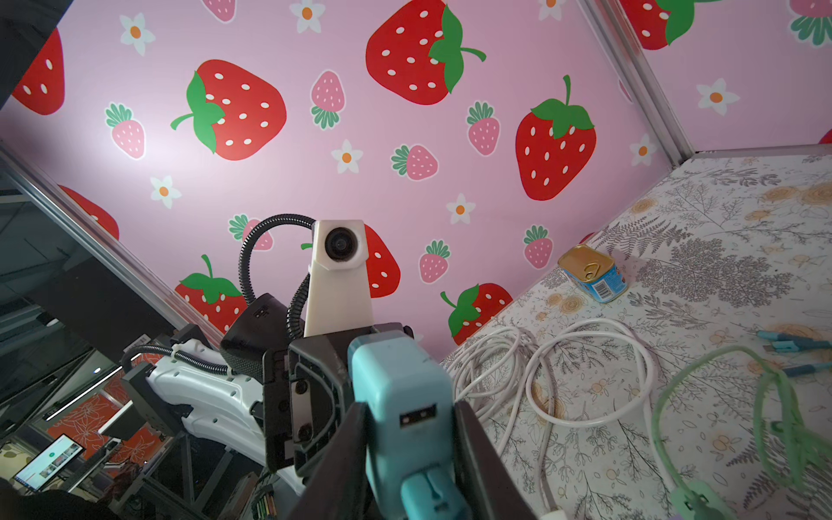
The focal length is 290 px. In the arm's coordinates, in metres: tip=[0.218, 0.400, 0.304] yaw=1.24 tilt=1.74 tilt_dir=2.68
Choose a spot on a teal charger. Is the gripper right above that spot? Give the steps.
Teal charger: at (400, 381)
Spot straight below the gripper: (407, 419)
Gap right in the picture ≈ 0.009 m (as if seen from straight overhead; perspective puts the point's pixel left of the landing spot)
Gap up in the picture ≈ -0.004 m
Picture right, in the arm's axes = (cos(yaw), sin(yaw)) = (cos(1.24), sin(1.24)) = (0.325, 0.946)
Picture up, in the arm's axes = (-sin(yaw), cos(yaw)) = (-0.946, 0.325)
Move = gap right × picture right + gap up × picture up = 0.009 × (0.325, 0.946) + (-0.004) × (-0.946, 0.325) = (0.007, 0.007) m
Goal = tip + move = (0.218, 0.400) + (0.007, 0.007) = (0.225, 0.407) m
Distance to move = √(0.007² + 0.007²) = 0.010 m
Lined up (within 0.02 m)? 0.010 < 0.02, so yes
